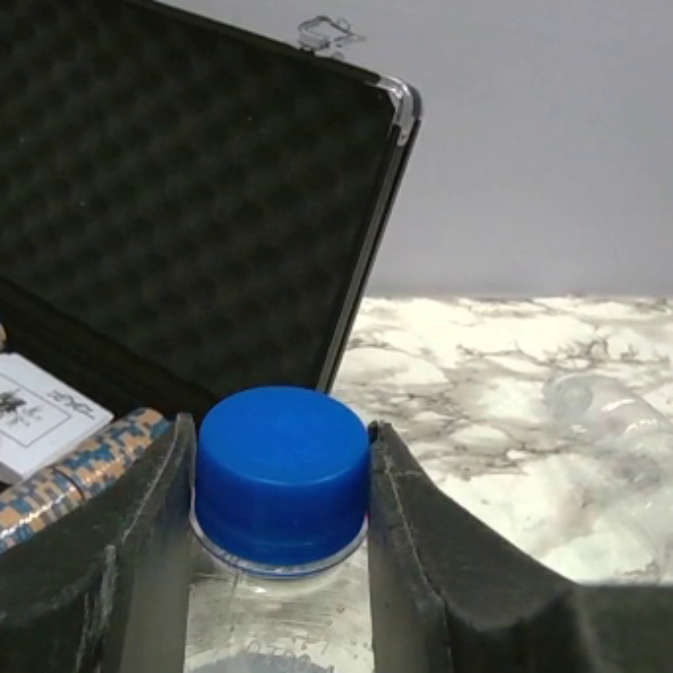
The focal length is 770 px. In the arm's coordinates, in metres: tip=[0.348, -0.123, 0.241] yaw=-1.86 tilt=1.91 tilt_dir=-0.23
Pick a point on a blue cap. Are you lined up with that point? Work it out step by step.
Blue cap: at (284, 449)
Going straight down, the gripper lands at: (285, 447)
Offset right in the image: about -0.001 m
Offset up in the image: about -0.017 m
Image right, in the arm's axes = (cos(yaw), sin(yaw)) = (cos(-1.86), sin(-1.86)) = (-0.285, -0.958)
Image up, in the arm's axes = (-sin(yaw), cos(yaw)) = (0.958, -0.285)
Move = offset right * image right + offset up * image up = -0.001 * (-0.285, -0.958) + (-0.017) * (0.958, -0.285) = (-0.016, 0.006) m
Target = tip + move = (0.348, -0.123) + (-0.016, 0.006) = (0.332, -0.117) m
Distance to move = sqrt((-0.016)^2 + 0.006^2) = 0.017 m
Lined up (within 0.02 m)? 0.017 < 0.02, so yes
